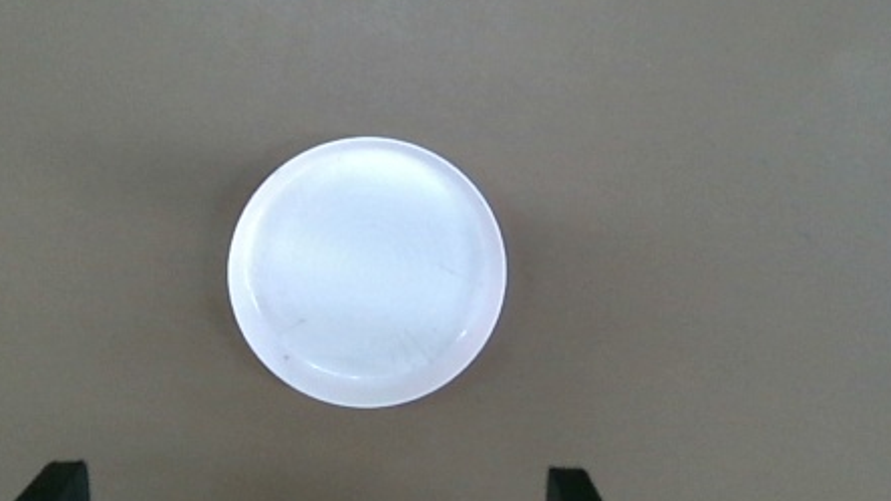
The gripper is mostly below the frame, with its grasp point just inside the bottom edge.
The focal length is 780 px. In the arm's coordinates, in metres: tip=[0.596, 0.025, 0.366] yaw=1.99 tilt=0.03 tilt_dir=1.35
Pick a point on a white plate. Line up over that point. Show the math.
White plate: at (365, 250)
Going straight down, the gripper lands at: (344, 220)
Offset right in the image ≈ 0.013 m
Offset up in the image ≈ -0.021 m
Image right, in the arm's axes = (cos(yaw), sin(yaw)) = (cos(1.99), sin(1.99)) = (-0.407, 0.913)
Image up, in the arm's axes = (-sin(yaw), cos(yaw)) = (-0.913, -0.407)
Move = offset right * image right + offset up * image up = 0.013 * (-0.407, 0.913) + (-0.021) * (-0.913, -0.407) = (0.014, 0.020) m
New position = tip + move = (0.596, 0.025) + (0.014, 0.020) = (0.610, 0.045) m
Distance to move = sqrt(0.014^2 + 0.020^2) = 0.024 m
Lined up already (within 0.02 m)? 0.024 >= 0.02, so no
